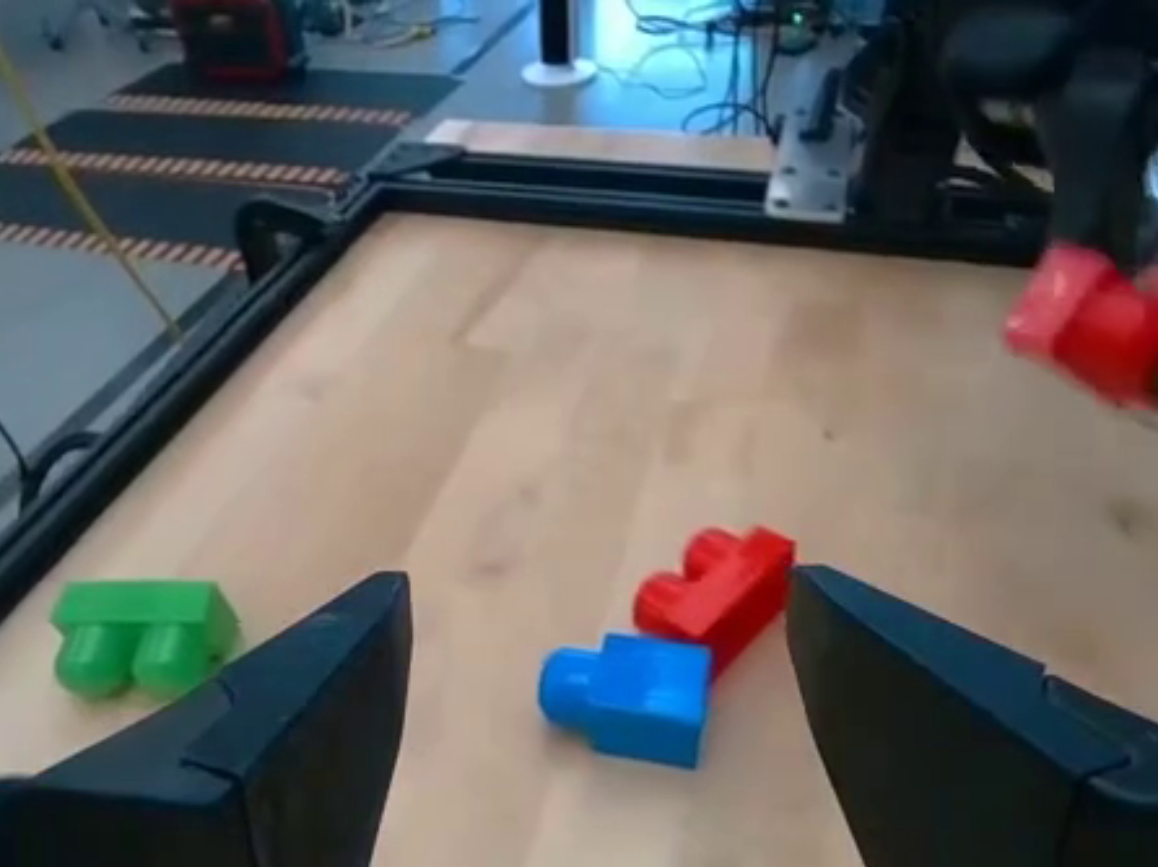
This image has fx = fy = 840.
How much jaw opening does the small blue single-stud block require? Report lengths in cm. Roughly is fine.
approx. 6 cm
